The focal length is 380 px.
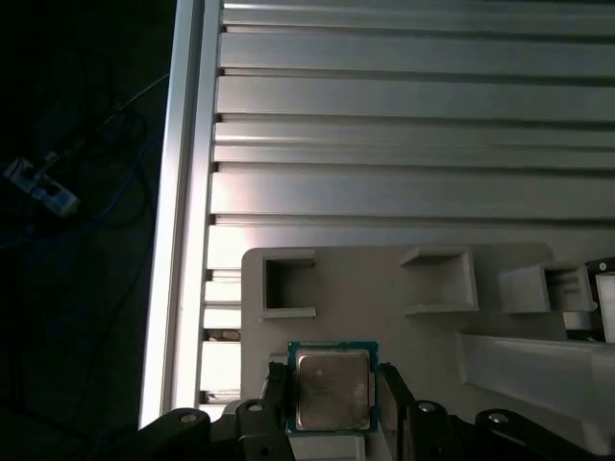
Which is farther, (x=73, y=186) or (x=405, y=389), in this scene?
(x=73, y=186)

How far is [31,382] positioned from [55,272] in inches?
11.77

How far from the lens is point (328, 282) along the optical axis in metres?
0.256

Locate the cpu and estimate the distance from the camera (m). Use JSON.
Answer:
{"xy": [332, 387], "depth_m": 0.153}

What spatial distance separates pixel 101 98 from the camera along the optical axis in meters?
1.189

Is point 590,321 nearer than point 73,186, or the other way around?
point 590,321

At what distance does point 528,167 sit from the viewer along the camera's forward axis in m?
0.286

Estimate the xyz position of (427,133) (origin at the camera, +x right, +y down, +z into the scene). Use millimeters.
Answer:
(91, -78, 289)

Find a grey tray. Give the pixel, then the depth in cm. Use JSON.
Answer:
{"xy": [360, 289], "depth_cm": 25.5}

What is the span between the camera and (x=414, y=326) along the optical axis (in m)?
0.251

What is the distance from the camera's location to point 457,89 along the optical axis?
297mm

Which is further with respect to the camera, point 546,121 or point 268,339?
point 546,121

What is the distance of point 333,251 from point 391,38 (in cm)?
18.3

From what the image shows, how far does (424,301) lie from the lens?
0.835 ft

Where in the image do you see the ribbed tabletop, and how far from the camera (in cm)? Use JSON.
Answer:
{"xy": [404, 107], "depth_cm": 29.3}

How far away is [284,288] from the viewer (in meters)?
0.255

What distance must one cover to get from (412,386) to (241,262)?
5.47 inches

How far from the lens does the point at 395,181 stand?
0.280m

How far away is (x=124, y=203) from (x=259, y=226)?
1000 mm

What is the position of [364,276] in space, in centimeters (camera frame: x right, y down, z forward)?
(3.9, 2.8, 25.7)
